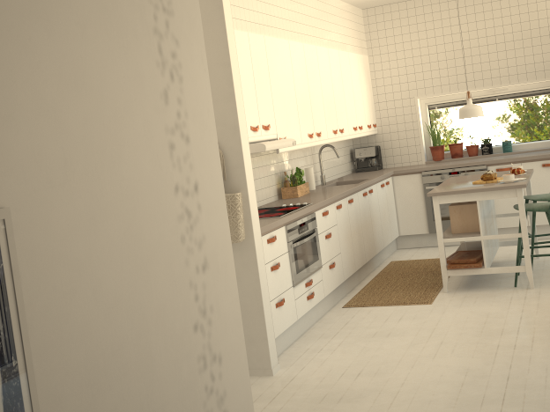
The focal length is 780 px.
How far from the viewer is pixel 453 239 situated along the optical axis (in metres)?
6.64

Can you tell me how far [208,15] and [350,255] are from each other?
303cm

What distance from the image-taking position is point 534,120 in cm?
915

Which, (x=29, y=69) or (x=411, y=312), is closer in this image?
(x=29, y=69)

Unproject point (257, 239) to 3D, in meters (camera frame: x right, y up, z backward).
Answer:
(-0.11, -0.21, -5.01)

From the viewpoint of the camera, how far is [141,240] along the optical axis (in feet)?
4.92

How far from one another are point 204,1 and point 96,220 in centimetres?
374

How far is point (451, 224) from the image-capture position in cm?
676

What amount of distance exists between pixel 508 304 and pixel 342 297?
4.90 ft

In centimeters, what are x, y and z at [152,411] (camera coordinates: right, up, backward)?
(-23, -39, -148)

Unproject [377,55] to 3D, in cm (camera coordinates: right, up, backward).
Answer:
(125, 184, -950)

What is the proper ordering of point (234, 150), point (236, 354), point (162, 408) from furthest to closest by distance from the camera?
point (234, 150) > point (236, 354) > point (162, 408)

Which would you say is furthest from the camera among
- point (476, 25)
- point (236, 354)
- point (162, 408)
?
point (476, 25)

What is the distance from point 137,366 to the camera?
4.76 ft

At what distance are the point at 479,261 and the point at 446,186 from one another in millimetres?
751

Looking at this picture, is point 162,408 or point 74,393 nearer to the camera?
point 74,393

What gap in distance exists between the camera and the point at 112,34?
1463mm

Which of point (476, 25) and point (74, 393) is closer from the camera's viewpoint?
point (74, 393)

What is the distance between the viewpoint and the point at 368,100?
934cm

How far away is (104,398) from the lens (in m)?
1.34

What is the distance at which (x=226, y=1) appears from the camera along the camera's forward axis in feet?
16.0

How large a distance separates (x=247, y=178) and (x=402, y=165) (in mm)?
4957

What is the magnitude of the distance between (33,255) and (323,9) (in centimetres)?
708
